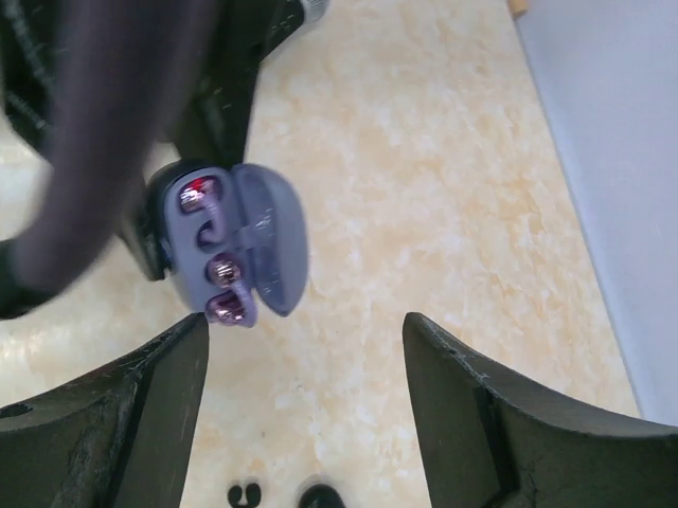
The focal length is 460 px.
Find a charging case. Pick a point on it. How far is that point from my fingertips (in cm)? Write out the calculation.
Where the fingertips would meet: at (305, 320), depth ≈ 14.9 cm
Charging case: at (266, 238), depth ≈ 16.3 cm
Ahead = object depth - fingertip depth = 16.3 - 14.9 = 1.4 cm
Right of the fingertips ≈ -1.4 cm
Down from the fingertips ≈ -2.7 cm
Total distance = √(ahead² + right² + down²) = √(1.4² + (-1.4)² + (-2.7)²) = 3.3 cm
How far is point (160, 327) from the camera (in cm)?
36.6
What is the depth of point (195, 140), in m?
0.172
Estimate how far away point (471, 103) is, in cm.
55.5
